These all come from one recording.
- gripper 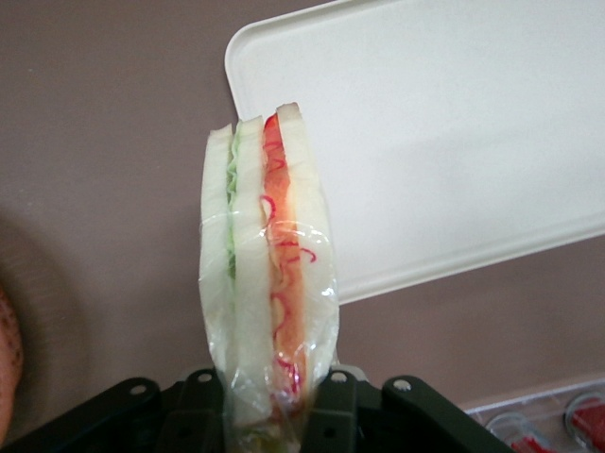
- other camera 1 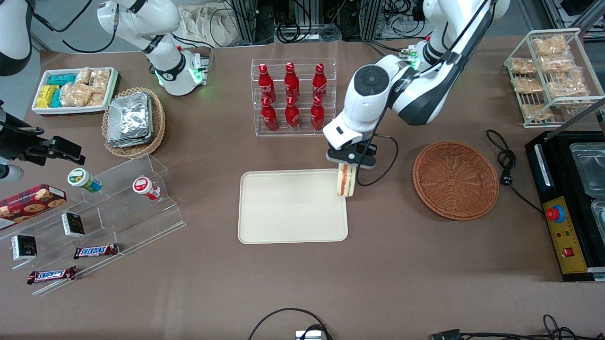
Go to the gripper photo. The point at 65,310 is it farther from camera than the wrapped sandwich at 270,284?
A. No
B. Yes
B. Yes

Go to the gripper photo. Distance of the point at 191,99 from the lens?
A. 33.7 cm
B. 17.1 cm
A. 33.7 cm

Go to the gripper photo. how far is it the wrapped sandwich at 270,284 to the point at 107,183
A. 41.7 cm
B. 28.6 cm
B. 28.6 cm

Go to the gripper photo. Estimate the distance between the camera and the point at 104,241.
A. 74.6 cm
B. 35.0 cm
B. 35.0 cm

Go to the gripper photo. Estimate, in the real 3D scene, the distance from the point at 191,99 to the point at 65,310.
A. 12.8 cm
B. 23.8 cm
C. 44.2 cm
B. 23.8 cm

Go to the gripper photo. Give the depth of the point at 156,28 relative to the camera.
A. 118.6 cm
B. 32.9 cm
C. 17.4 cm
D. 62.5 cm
B. 32.9 cm

